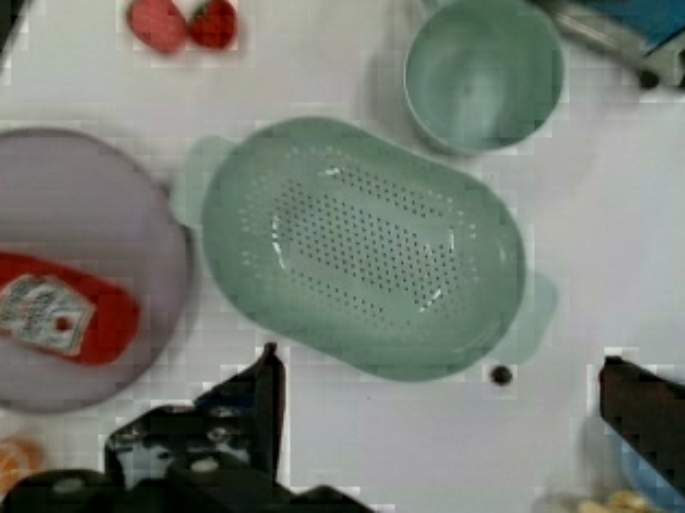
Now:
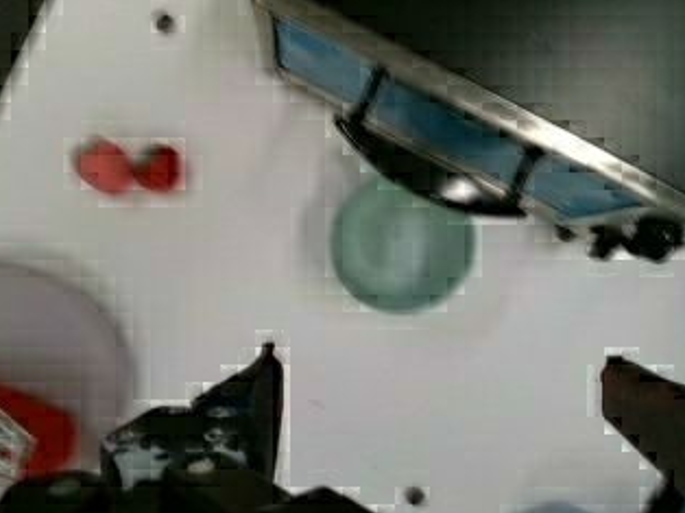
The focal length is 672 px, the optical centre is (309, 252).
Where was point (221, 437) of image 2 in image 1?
on the gripper
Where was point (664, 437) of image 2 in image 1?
on the gripper
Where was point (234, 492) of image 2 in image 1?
on the gripper
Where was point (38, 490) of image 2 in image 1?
on the gripper
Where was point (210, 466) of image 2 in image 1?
on the gripper
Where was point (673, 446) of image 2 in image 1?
on the gripper
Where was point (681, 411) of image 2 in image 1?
on the gripper
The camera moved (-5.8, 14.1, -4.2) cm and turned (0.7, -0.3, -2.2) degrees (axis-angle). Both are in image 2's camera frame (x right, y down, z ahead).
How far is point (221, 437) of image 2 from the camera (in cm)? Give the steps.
Same point in image 1: it moves with the camera, so can't triangulate
Depth by eye ≈ 11.4 cm
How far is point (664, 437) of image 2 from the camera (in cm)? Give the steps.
Same point in image 1: it moves with the camera, so can't triangulate
Depth by eye ≈ 14.4 cm
